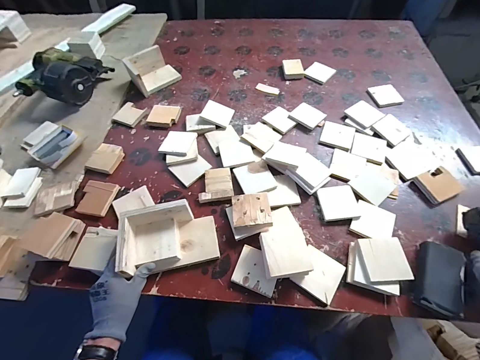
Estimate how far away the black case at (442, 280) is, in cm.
49.7
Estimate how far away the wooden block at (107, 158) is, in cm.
70.1
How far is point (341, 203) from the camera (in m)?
0.601
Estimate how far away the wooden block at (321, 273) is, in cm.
52.1
